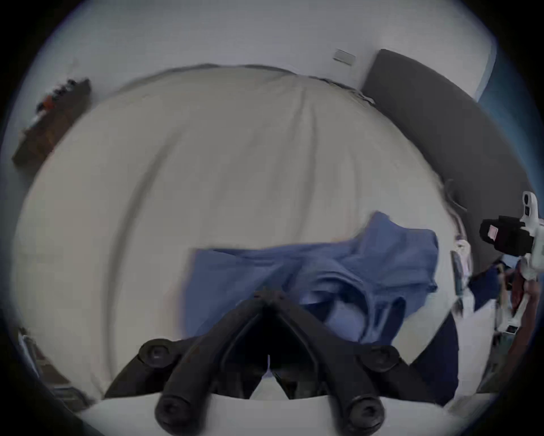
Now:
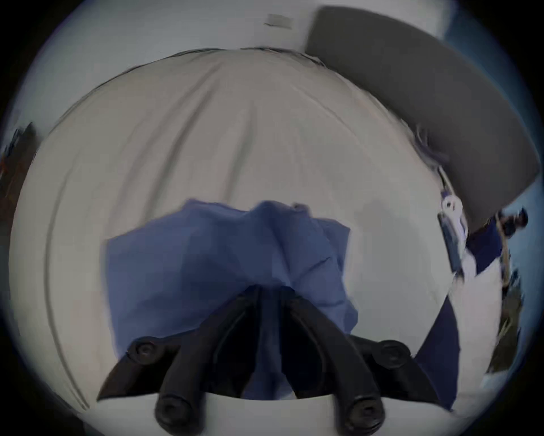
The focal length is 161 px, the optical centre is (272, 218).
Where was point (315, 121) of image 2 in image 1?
[387, 170]
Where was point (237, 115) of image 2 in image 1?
[345, 152]
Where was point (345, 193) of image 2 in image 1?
[405, 223]
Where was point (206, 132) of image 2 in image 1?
[332, 160]
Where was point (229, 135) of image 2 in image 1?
[347, 168]
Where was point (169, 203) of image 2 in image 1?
[326, 203]
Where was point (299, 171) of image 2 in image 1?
[386, 204]
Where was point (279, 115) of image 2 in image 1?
[368, 160]
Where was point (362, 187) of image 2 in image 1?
[412, 221]
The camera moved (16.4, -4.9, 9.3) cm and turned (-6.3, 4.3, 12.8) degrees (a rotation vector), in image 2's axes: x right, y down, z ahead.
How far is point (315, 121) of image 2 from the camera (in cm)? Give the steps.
Same point in image 1: (387, 170)
Lens distortion: too large to triangulate
Estimated depth ≈ 26.6 cm
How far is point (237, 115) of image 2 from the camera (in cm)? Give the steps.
Same point in image 1: (345, 152)
Lens distortion: too large to triangulate
Estimated depth ≈ 23.3 cm
